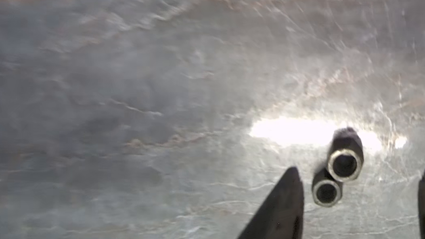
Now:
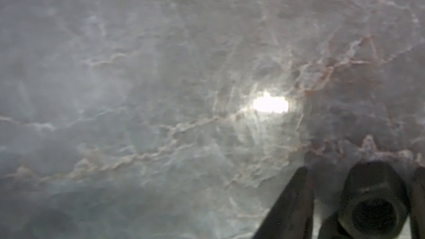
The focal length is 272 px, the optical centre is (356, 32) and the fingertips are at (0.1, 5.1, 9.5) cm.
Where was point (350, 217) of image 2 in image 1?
[332, 165]
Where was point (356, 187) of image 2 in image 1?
[336, 148]
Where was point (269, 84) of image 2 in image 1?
[290, 92]
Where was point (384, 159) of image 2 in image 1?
[351, 136]
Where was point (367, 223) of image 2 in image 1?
[340, 169]
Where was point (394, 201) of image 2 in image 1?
[356, 157]
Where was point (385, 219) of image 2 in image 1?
[351, 167]
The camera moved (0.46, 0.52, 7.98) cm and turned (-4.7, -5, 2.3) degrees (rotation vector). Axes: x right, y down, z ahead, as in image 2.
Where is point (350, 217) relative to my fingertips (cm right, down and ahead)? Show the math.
In image 1: (332, 165)
Lens distortion: small
With the camera's turn undone = (332, 165) rotated by (4.7, 5, -2.3) degrees = (361, 138)
Parallax in y = 138 - 217 = -79 px
Pixels from centre = 138 - 32 = 106 px
Depth = (focal length · move down - pixels from centre · move ahead) / parallax = (272 · 0.52 - 106 · 7.98) / (-79) = (141.44 - 845.88) / (-79) = -704.44 / (-79) = 8.9 cm
Right of the camera ≈ -0.2 cm
Down from the camera ≈ 5.7 cm
Offset = (right, down, depth) - fingertips = (-0.2, 5.7, 8.9) - (0.1, 5.1, 9.5) = (-0.3, 0.6, -0.6) cm
Would closing now pinch that exact spot? yes
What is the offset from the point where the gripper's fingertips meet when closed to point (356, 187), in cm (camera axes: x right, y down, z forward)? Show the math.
In image 1: (336, 148)
Lens distortion: small
With the camera's turn undone = (336, 148) rotated by (4.7, 5, -2.3) degrees = (364, 122)
Parallax in y = 122 - 187 = -65 px
Pixels from centre = 122 - 32 = 90 px
Depth = (focal length · move down - pixels from centre · move ahead) / parallax = (272 · 0.52 - 90 · 7.98) / (-65) = (141.44 - 718.2) / (-65) = -576.76 / (-65) = 8.9 cm
Right of the camera ≈ 0.0 cm
Down from the camera ≈ 4.7 cm
Offset = (right, down, depth) - fingertips = (0.0, 4.7, 8.9) - (0.1, 5.1, 9.5) = (-0.1, -0.4, -0.6) cm
Would closing now pinch that exact spot? yes
